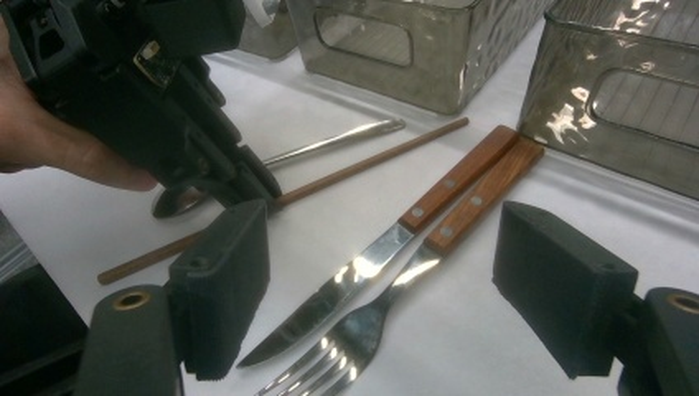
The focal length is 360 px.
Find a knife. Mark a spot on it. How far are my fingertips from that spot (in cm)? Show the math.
Where the fingertips would meet: pixel (377, 219), depth ≈ 11.2 cm
Knife: pixel (355, 276), depth ≈ 18.8 cm
Forward = object depth - fingertip depth = 18.8 - 11.2 = 7.6 cm
Right of the fingertips ≈ -0.6 cm
Down from the fingertips ≈ 3.4 cm
Total distance = √(forward² + right² + down²) = √(7.6² + (-0.6)² + 3.4²) = 8.3 cm
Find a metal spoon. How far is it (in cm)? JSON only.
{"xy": [178, 200], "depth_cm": 24.0}
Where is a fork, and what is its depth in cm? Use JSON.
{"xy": [338, 358], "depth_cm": 16.3}
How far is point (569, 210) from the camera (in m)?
0.194
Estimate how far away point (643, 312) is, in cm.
6.3
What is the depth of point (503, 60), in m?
0.277
